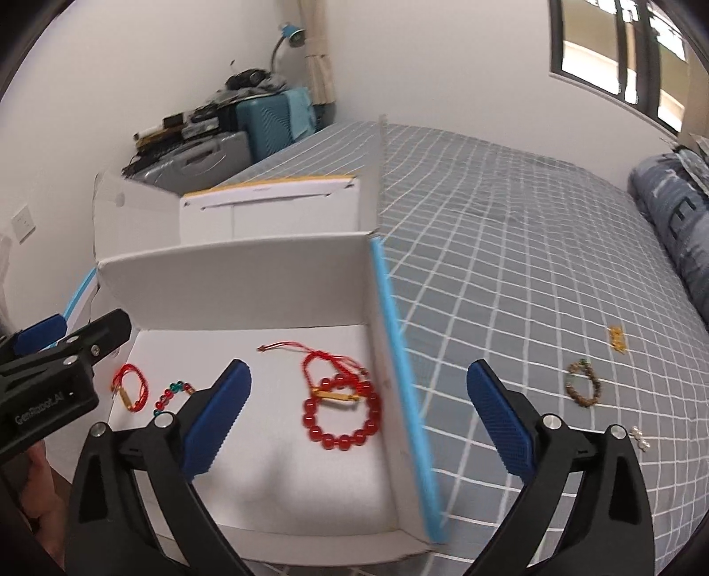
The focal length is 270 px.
**What's the camera depth reading for the surface at [498, 367]?**
About 0.262 metres

**what is distance of the surface at [286, 491] to the camera**
About 0.175 metres

**Find the distance between the surface at [216, 90] and the camera.**
About 0.803 metres

**Can you tell me whether the surface at [217, 249] or the surface at [292, 212] is closer to the camera?**
The surface at [217, 249]

**Estimate depth: the surface at [495, 279].**
About 0.383 metres

